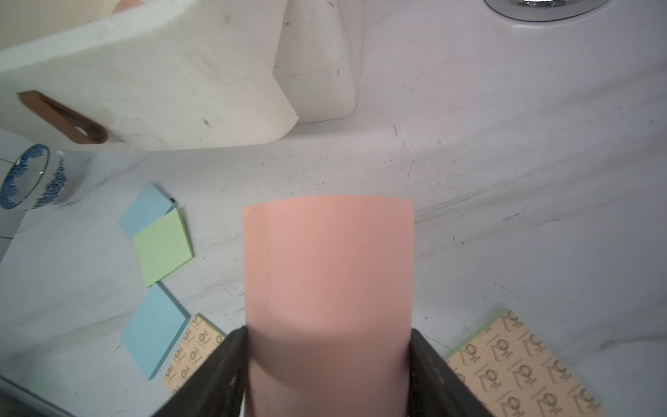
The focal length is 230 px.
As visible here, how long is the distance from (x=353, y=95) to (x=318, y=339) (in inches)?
11.09

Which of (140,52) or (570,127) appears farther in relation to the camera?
(570,127)

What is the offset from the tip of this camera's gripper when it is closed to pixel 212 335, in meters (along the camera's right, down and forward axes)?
(-0.130, 0.085, 0.174)

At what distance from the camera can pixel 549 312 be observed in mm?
194

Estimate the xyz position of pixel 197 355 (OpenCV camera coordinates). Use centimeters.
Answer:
(-14.6, 15.7, 26.7)

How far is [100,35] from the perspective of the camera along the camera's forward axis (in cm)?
9.3

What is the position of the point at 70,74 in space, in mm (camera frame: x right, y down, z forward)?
(-120, -59, 109)

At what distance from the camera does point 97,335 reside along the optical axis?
319 mm

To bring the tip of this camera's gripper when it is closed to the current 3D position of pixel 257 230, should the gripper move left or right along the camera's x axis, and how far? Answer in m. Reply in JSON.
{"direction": "left", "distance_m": 0.024}

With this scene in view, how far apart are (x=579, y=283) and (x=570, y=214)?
0.057 metres

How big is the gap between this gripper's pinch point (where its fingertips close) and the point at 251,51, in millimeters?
122

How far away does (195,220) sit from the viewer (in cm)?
33.5

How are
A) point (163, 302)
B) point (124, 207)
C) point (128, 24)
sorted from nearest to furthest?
point (128, 24) → point (163, 302) → point (124, 207)

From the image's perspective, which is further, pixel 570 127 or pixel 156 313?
pixel 156 313

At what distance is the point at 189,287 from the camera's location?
0.302 metres

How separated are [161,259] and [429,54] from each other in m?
0.450

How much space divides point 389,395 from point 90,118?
0.206m

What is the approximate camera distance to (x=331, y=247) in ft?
0.229

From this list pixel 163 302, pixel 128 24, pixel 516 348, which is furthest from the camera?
pixel 163 302

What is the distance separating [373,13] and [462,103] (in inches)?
8.38

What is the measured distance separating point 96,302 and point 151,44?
1.341ft

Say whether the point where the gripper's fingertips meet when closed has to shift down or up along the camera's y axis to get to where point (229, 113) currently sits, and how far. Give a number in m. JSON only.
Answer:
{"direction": "up", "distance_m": 0.099}

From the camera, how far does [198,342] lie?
27.2 centimetres

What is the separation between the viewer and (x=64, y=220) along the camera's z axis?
42.3 centimetres

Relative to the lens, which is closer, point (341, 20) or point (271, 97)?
point (271, 97)

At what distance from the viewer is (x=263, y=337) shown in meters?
0.078

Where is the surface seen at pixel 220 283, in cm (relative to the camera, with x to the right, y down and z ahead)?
(-13.1, 8.7, 29.1)
